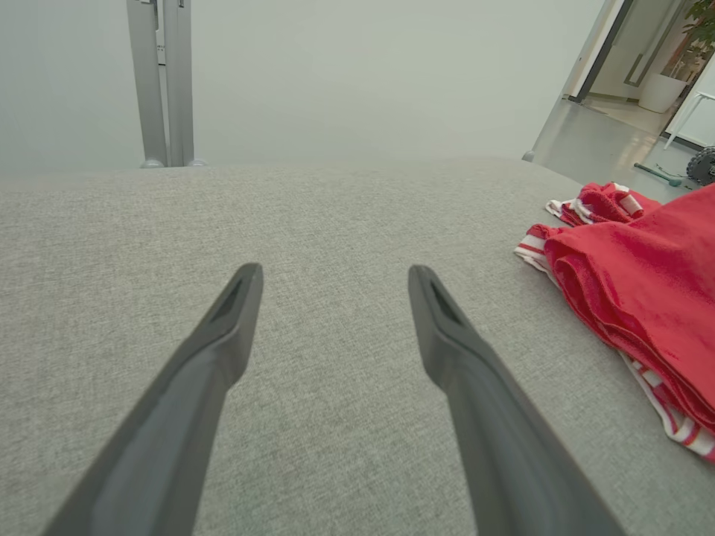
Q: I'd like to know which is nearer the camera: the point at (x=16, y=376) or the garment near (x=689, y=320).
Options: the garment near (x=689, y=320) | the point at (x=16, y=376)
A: the point at (x=16, y=376)
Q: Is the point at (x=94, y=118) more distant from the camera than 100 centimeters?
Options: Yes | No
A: No
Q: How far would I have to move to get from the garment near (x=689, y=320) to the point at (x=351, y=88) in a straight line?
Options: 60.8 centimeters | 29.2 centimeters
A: 60.8 centimeters
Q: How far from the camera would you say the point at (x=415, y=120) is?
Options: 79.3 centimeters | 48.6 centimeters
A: 79.3 centimeters
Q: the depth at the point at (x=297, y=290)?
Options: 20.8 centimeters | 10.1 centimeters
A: 20.8 centimeters
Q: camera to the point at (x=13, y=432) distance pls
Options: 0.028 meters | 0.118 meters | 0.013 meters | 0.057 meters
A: 0.118 meters
